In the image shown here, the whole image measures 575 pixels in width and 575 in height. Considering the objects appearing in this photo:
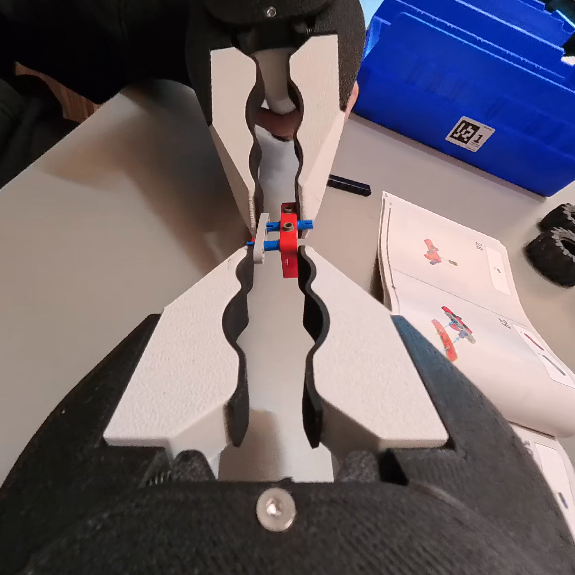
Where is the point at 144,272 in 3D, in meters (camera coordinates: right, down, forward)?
(-0.084, -0.009, 0.189)

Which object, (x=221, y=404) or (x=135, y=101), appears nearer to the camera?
(x=221, y=404)

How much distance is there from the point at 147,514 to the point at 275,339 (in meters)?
0.144

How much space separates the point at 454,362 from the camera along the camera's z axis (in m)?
0.195

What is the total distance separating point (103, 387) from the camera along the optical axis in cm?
7.2

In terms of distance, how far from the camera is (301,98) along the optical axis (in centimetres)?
16.8

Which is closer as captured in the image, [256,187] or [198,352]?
[198,352]

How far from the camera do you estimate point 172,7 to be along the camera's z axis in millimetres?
243

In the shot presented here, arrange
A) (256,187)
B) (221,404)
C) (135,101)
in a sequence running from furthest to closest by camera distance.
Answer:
(135,101) > (256,187) > (221,404)

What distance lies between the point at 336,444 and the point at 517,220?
15.36 inches

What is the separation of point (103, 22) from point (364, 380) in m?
0.334

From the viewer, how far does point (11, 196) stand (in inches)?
7.42

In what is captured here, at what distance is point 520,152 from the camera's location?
38.1 cm

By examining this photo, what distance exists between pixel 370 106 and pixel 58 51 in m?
0.314

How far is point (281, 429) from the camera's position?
166mm

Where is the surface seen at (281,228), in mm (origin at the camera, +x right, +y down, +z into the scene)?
(-4, -28, 157)

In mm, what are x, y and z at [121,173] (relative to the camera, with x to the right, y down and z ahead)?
(-118, -80, 226)

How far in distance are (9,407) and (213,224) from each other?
14.7cm

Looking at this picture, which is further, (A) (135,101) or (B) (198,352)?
(A) (135,101)

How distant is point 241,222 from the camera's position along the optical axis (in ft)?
0.775

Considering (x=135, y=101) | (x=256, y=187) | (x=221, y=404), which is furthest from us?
(x=135, y=101)

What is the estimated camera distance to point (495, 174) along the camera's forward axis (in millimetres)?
410

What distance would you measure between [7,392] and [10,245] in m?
0.082
